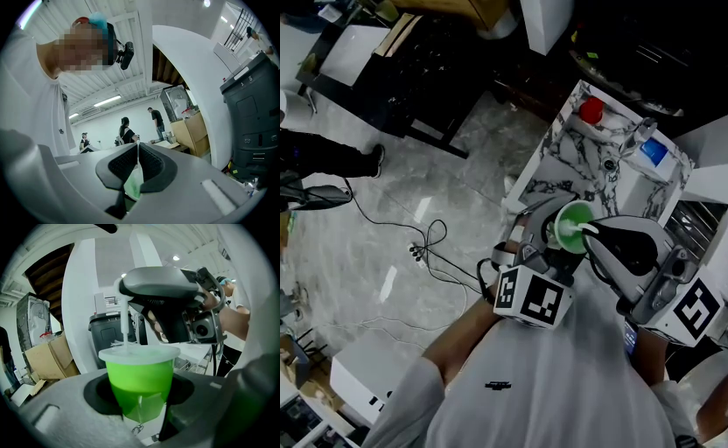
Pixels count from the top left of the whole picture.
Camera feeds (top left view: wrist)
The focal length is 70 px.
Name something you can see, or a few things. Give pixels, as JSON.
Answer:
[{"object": "cup", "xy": [133, 188]}, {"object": "dark bin", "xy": [254, 127]}]

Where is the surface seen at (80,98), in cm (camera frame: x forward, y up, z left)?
(216.7, 50.8, 245.0)

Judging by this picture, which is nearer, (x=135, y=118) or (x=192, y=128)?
(x=192, y=128)

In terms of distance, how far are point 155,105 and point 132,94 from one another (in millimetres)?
1311

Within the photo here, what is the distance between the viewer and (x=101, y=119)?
3.495 meters

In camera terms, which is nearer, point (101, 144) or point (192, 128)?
point (192, 128)

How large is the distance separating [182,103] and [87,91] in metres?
3.011

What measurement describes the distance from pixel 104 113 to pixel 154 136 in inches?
111.14

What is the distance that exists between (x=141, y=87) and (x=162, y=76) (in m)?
0.985

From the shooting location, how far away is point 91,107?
3.011 meters

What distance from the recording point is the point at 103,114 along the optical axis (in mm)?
3321

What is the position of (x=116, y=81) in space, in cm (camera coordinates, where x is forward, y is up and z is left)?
(204.3, 99.9, 77.4)

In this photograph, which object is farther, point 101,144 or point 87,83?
point 101,144

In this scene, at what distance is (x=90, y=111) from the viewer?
10.008 ft

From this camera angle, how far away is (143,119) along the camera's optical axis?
3237mm

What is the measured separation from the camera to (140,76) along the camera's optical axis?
2054 millimetres

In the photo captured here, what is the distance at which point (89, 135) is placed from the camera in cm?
332.0

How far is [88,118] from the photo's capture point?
325.7 cm
